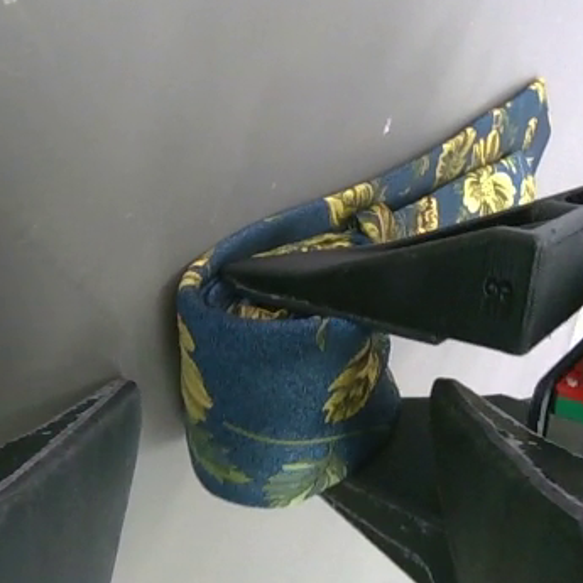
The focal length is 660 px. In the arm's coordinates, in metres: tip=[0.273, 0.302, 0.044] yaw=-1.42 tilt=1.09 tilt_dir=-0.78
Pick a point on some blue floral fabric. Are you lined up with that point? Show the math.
Blue floral fabric: pixel (291, 394)
Where the gripper would land, going straight down: (280, 387)
Offset right in the picture ≈ -0.005 m
Offset up in the picture ≈ 0.002 m
Picture right, in the arm's axes = (cos(yaw), sin(yaw)) = (cos(-1.42), sin(-1.42)) = (0.150, -0.989)
Picture up, in the arm's axes = (-sin(yaw), cos(yaw)) = (0.989, 0.150)
Move = offset right × picture right + offset up × picture up = -0.005 × (0.150, -0.989) + 0.002 × (0.989, 0.150) = (0.001, 0.005) m
Target = tip + move = (0.273, 0.302) + (0.001, 0.005) = (0.274, 0.307) m
Distance to move = √(0.001² + 0.005²) = 0.005 m
Lined up (within 0.02 m)? 0.005 < 0.02, so yes
